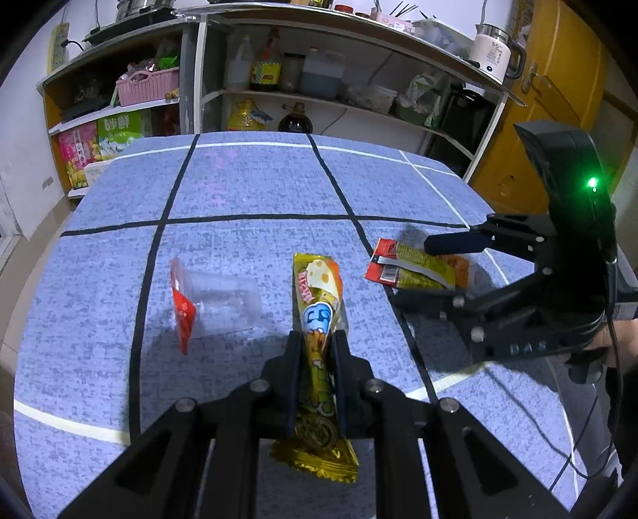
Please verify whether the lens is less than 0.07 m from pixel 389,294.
No
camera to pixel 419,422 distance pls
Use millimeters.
64 mm
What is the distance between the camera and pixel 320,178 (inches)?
10 in
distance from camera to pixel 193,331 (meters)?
0.12 m
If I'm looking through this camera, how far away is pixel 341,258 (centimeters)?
18 cm
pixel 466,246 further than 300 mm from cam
No
